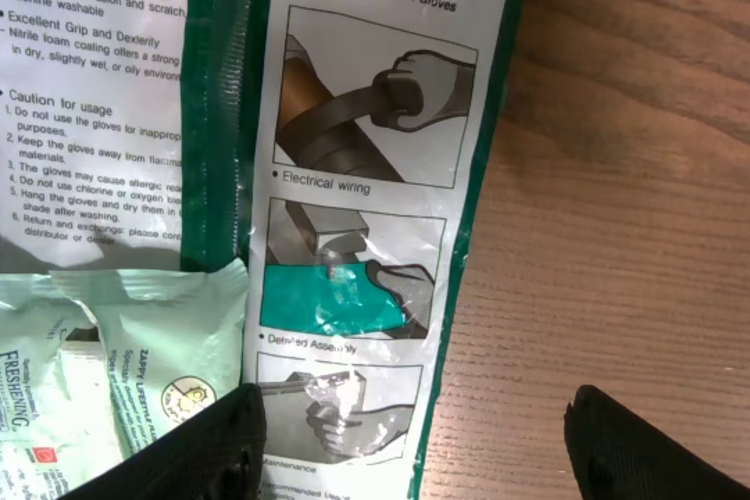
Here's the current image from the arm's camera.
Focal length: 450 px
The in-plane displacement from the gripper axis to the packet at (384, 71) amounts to 0.7 centimeters to the left and 6.2 centimeters up.
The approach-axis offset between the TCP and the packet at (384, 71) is 5.4 centimeters.
